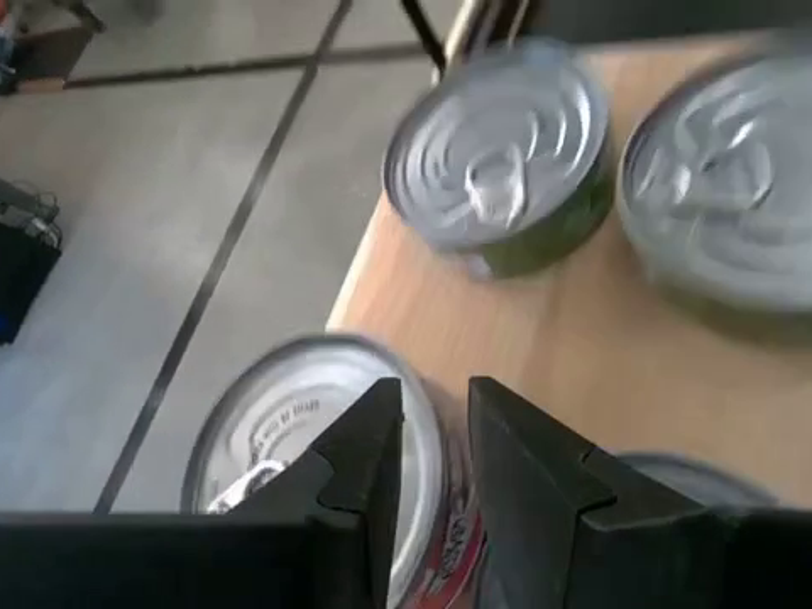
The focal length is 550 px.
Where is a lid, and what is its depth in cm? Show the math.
Pixel: (494, 149)
Edges: (401, 212), (590, 77)
Size in pixels = sqrt((590 - 401)**2 + (212 - 77)**2) = 232 px
Actual size ~ 8.0 cm
Distance from the camera = focal length * actual size / size in pixels = 550 * 8.0 / 232 = 19.0 cm
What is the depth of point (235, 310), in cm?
167.9
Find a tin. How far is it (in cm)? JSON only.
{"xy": [291, 395], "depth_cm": 15.9}
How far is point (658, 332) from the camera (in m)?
0.178
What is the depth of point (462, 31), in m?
0.324
